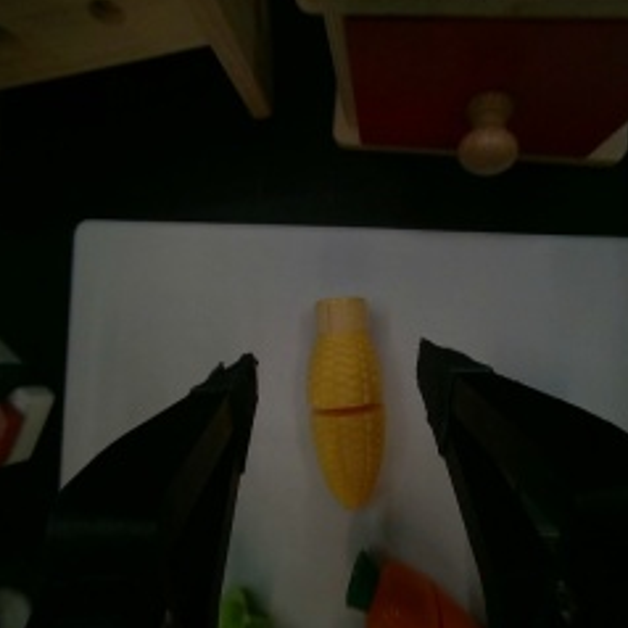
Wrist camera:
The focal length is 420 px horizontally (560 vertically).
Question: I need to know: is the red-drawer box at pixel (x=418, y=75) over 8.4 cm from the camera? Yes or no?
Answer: Yes.

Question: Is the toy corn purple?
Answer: No, it's yellow.

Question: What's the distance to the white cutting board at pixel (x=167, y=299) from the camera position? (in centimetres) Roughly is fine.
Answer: 26 cm.

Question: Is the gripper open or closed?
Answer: Open.

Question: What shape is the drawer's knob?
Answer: The knob is round.

